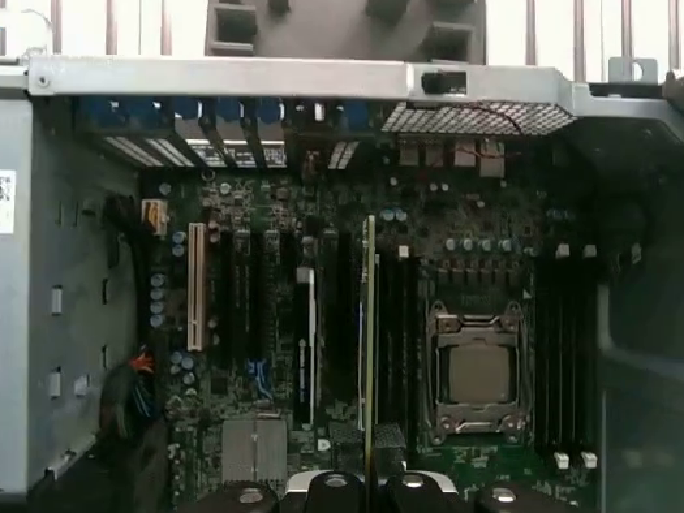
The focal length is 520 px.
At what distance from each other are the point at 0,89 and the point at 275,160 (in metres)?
0.164

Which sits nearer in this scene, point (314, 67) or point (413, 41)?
point (314, 67)

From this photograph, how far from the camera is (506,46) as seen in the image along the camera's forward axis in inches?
15.71

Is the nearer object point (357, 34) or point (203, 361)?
point (203, 361)

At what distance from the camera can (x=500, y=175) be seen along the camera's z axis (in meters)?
0.348

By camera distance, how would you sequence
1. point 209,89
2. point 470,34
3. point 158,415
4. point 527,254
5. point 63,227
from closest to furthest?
point 209,89
point 63,227
point 158,415
point 470,34
point 527,254

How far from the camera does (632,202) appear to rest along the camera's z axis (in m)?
0.343

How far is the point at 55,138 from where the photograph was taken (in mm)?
231

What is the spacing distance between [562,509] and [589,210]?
322mm

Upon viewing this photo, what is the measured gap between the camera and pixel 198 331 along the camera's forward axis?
345 millimetres

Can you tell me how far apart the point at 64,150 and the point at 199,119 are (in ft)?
0.214

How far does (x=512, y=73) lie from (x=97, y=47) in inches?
11.92

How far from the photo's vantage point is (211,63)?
21.2 centimetres

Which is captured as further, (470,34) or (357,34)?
(357,34)

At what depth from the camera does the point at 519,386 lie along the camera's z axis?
1.224 feet

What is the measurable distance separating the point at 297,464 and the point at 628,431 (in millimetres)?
227

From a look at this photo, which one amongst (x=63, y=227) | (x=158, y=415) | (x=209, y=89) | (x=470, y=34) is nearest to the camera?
(x=209, y=89)

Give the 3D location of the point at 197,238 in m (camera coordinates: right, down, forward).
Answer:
(-0.098, -0.012, 0.346)

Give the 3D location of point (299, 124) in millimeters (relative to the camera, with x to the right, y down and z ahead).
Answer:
(-22, -66, 257)

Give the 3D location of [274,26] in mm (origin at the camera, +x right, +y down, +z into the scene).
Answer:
(-50, -170, 377)

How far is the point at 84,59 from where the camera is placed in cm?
20.7

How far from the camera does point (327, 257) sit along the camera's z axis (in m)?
0.366

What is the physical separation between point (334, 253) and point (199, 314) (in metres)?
0.101
